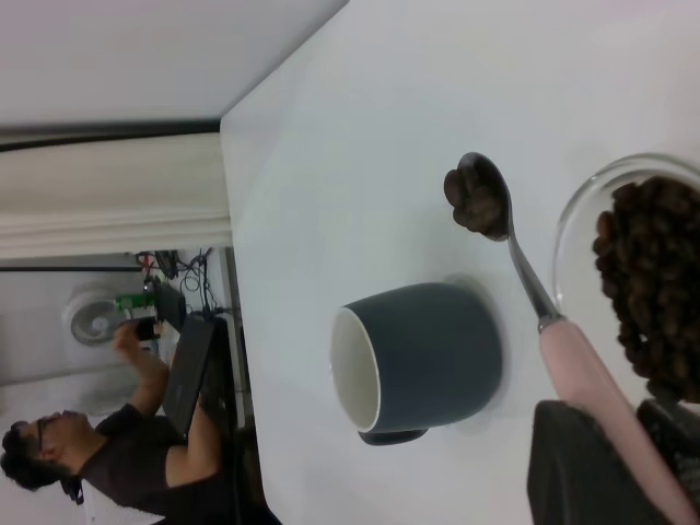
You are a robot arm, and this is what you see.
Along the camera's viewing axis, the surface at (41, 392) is 3001 mm out.
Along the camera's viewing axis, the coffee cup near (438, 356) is 394 mm out.
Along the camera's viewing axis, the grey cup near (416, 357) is 388 mm out.
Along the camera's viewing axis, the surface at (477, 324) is 411 mm out.
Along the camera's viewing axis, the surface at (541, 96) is 358 mm out.
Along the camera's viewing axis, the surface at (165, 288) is 2189 mm out.
